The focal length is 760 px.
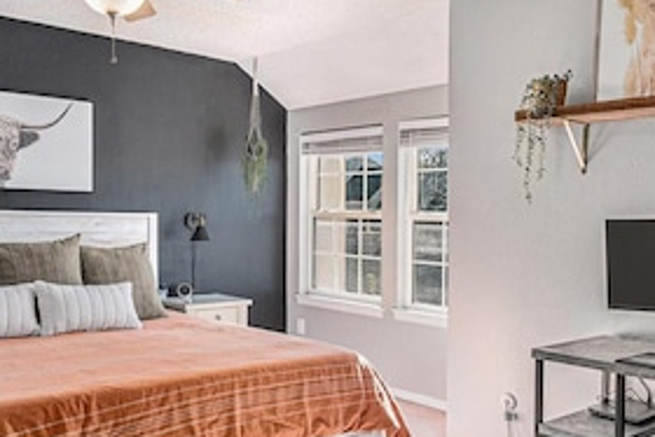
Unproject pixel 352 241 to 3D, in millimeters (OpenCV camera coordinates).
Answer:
(179, 189, 5927)

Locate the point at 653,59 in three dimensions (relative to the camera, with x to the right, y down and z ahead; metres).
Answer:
(1.36, -0.66, 3.33)

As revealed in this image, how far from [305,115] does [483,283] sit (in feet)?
8.57

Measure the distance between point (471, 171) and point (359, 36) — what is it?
1517 mm

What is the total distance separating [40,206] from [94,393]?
2.49 m

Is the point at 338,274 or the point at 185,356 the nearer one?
the point at 185,356

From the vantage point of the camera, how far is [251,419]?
303cm

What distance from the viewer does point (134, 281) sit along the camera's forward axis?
177 inches

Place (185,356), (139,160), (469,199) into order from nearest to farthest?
(185,356)
(469,199)
(139,160)

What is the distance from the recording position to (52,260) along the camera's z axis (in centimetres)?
427

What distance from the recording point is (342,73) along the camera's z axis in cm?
551

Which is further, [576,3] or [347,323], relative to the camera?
[347,323]

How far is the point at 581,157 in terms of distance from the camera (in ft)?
11.8

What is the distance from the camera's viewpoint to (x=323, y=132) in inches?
234

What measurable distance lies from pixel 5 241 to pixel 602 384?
11.0 feet

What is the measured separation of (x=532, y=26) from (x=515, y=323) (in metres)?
1.45

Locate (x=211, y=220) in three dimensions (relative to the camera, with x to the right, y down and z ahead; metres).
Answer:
(-0.90, 0.02, 5.77)

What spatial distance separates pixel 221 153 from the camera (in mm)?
5840

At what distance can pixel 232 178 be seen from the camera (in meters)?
5.92

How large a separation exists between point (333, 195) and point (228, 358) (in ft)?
9.90

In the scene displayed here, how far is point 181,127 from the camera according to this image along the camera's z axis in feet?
18.3

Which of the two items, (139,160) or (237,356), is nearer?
(237,356)

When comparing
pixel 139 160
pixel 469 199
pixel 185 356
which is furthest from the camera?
pixel 139 160
